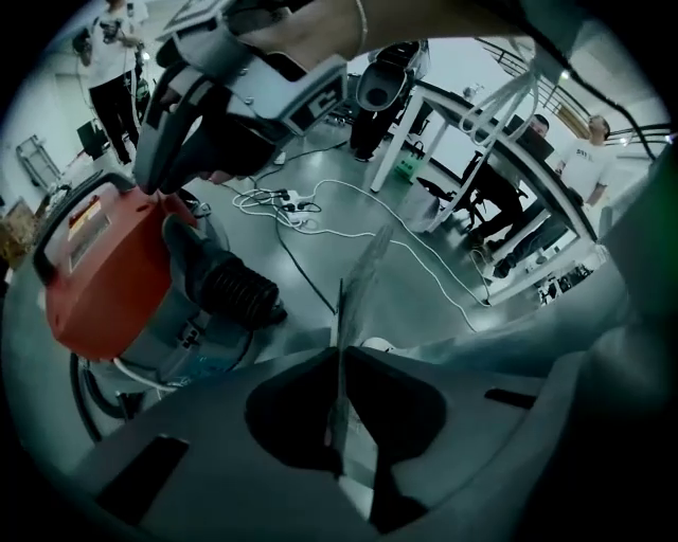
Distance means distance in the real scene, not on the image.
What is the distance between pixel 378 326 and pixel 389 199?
2.969 feet

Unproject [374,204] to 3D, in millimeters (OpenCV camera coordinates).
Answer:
(224, -430, 970)

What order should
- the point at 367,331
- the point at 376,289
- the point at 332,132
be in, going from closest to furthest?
the point at 367,331 → the point at 376,289 → the point at 332,132

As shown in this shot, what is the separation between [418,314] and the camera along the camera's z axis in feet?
2.065

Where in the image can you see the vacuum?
(106, 275)

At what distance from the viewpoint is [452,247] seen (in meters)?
1.007

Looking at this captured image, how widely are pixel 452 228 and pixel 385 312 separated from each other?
1108 millimetres

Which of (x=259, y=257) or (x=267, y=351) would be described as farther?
(x=259, y=257)

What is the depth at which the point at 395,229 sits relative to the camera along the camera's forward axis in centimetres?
89.0

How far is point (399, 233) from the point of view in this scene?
883mm

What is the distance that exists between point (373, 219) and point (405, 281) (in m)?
0.397

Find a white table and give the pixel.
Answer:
[509, 138]

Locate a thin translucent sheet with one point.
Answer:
(360, 290)

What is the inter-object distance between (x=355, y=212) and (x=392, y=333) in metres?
0.656

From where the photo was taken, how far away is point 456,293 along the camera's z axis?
0.766 meters

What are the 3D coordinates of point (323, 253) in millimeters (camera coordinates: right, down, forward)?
(-66, -76, 660)

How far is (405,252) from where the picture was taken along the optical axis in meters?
0.807

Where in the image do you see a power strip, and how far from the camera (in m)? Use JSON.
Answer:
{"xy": [286, 201], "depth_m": 0.724}

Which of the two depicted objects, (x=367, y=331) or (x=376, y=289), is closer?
(x=367, y=331)

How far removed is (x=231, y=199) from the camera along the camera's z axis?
2.237ft

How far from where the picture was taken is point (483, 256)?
1.122 m
